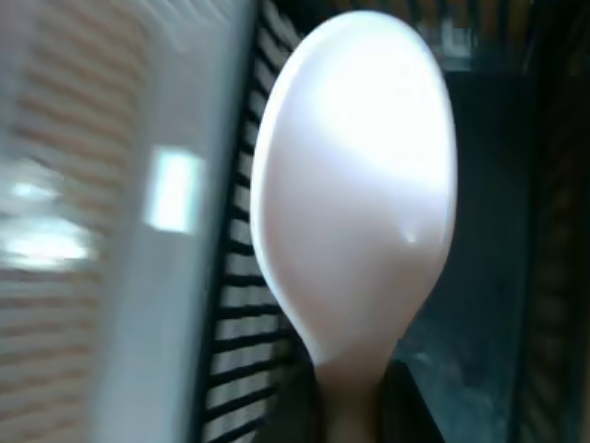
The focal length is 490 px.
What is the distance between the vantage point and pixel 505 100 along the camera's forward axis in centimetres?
21.1

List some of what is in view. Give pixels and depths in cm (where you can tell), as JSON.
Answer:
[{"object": "black basket", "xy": [559, 181], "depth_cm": 18.1}, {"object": "white spoon", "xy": [350, 181]}]

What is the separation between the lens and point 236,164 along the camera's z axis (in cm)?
17.5

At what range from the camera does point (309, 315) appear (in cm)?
8.6

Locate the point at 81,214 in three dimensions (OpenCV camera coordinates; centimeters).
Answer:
(-12.8, -0.5, 30.6)

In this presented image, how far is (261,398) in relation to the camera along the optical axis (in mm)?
209

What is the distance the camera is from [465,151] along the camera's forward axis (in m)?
0.214

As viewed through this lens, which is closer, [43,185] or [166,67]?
[166,67]

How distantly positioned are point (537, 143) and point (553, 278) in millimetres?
63

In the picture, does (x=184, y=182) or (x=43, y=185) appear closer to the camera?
(x=184, y=182)

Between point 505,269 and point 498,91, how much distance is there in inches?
3.19

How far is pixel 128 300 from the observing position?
0.285 m

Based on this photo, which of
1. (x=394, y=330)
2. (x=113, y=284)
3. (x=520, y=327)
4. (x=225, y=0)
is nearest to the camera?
(x=394, y=330)

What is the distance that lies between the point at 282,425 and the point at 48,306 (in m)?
0.279

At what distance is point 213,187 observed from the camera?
0.171m

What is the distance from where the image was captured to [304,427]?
0.071 m

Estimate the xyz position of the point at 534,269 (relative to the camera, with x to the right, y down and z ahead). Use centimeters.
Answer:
(10.1, 2.0, 19.5)
